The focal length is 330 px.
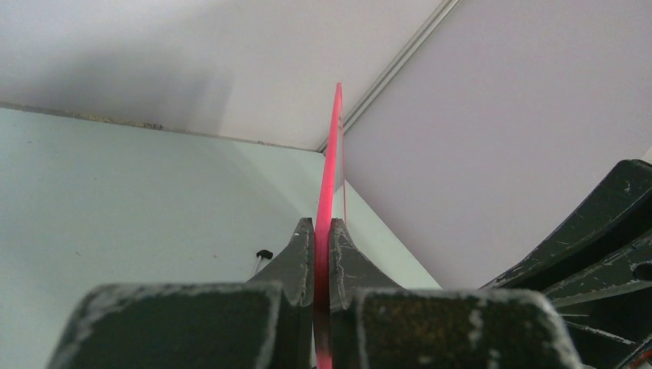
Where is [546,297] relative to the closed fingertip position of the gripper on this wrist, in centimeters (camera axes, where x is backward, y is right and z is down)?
(-1.1, 10.8, 3.6)

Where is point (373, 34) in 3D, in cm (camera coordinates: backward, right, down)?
(-77.2, 10.5, -35.1)

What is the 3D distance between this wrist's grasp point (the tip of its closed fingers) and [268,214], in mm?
434

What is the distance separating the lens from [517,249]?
2.597 feet

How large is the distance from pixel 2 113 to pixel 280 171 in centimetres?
44.5

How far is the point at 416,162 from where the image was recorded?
0.908 meters

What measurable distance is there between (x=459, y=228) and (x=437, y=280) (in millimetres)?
154

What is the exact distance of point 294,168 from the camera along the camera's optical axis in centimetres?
78.7

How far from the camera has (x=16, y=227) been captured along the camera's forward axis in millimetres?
290

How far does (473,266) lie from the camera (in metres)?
0.843

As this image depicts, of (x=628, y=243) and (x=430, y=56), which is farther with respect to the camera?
(x=430, y=56)

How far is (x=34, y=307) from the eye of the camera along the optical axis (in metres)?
0.256

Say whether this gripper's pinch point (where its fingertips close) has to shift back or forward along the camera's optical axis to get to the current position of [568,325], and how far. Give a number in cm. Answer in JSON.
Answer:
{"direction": "forward", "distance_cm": 2.3}

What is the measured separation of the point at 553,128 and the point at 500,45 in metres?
0.239

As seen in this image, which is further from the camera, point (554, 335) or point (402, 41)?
point (402, 41)

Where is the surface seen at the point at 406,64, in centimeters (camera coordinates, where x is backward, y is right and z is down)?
(-91.8, 21.6, -33.3)

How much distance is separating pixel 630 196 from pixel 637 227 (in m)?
0.016

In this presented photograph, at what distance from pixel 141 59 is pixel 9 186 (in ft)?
0.782

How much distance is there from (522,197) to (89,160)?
0.855 meters

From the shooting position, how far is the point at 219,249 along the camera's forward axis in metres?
0.433

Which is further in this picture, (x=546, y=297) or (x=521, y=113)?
(x=521, y=113)

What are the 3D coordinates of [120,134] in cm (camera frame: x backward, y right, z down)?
(-47.2, -29.9, -7.2)

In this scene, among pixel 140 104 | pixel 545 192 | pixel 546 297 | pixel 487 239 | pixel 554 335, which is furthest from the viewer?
pixel 487 239

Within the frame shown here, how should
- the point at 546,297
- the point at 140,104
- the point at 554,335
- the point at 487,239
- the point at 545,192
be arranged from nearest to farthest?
the point at 554,335
the point at 546,297
the point at 140,104
the point at 545,192
the point at 487,239

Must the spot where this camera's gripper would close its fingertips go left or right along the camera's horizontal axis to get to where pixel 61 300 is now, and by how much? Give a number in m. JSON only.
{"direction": "left", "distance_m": 0.219}

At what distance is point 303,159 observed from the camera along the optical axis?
874 mm

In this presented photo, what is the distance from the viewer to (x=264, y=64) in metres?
0.620
